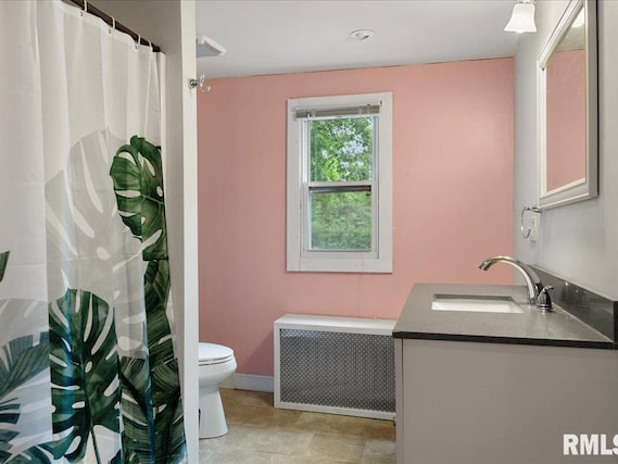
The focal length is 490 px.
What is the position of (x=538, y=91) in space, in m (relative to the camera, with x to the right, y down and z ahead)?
(1.02, -0.62, 2.20)

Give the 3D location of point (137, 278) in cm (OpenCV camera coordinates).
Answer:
(-54, 15, 153)

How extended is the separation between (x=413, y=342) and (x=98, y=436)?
3.03 ft

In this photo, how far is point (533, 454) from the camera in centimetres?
123

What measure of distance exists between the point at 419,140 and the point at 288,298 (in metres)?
1.38

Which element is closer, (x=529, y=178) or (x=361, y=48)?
(x=529, y=178)

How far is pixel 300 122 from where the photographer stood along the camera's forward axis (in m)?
3.38

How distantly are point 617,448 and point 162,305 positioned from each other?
136 centimetres

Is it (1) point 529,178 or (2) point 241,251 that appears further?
(2) point 241,251

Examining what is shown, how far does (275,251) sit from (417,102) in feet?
4.52

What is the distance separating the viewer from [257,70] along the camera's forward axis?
3.36 metres

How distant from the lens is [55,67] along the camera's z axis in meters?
1.23

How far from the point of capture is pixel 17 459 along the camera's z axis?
1072mm

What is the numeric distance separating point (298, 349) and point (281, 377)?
0.69 feet

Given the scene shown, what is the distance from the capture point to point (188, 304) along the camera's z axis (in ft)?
6.05

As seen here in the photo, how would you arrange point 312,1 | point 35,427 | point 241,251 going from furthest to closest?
point 241,251 > point 312,1 > point 35,427

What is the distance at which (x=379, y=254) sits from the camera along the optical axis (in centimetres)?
328

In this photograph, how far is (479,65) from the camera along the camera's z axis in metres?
3.12

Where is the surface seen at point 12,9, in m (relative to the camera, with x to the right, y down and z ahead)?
(-0.66, -0.50, 1.09)

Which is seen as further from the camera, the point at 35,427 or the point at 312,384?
the point at 312,384

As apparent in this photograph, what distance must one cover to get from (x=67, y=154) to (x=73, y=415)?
2.21ft

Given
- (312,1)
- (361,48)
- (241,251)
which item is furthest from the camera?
(241,251)

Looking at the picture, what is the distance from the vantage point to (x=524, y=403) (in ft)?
4.08
